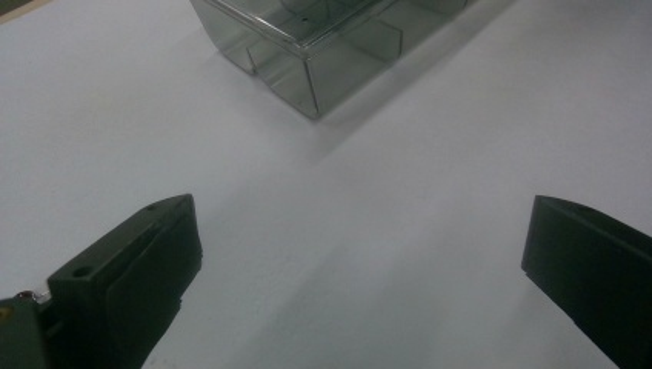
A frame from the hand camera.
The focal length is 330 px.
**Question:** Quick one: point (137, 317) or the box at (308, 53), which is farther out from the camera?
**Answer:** The box at (308, 53), it's more distant.

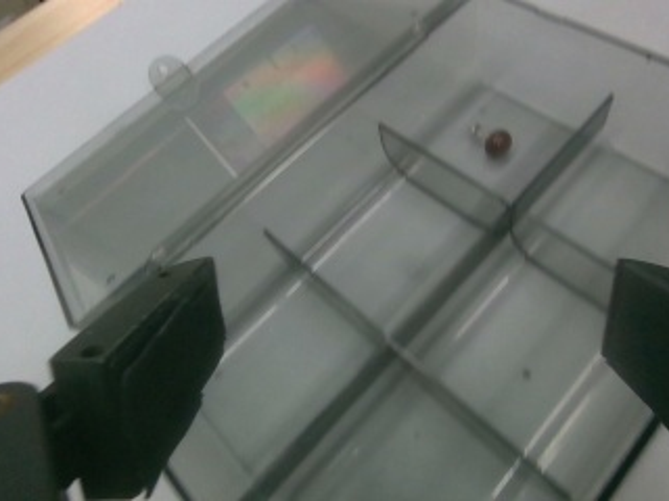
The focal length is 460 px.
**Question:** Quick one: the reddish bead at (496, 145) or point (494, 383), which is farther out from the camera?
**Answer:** The reddish bead at (496, 145), it's more distant.

